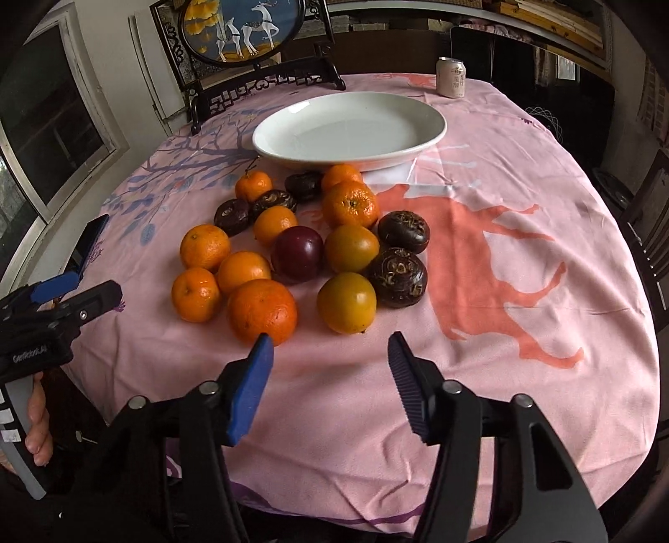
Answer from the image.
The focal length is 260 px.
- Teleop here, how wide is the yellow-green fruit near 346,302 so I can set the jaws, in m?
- I'd say 0.036 m.
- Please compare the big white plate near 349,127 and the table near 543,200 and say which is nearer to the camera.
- The table.
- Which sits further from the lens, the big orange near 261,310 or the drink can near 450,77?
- It's the drink can.
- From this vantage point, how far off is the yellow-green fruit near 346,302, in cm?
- The camera is 14.5 cm from the yellow-green fruit near 346,302.
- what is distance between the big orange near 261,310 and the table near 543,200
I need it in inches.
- Just about 11.5 in.
